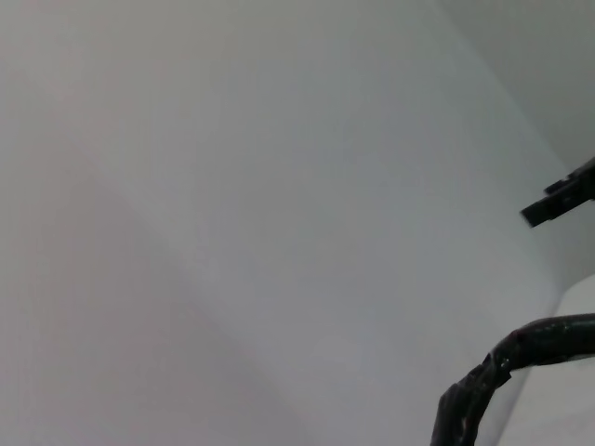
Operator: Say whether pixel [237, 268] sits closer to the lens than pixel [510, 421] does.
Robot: yes
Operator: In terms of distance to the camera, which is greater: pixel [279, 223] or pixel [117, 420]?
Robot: pixel [279, 223]
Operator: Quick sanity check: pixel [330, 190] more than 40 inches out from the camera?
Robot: no
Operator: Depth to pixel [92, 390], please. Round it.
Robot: about 13 inches
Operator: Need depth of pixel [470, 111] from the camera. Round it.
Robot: about 32 inches
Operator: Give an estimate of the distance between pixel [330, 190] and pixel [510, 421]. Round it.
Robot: about 12 inches
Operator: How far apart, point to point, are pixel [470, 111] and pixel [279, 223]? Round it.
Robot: about 17 inches
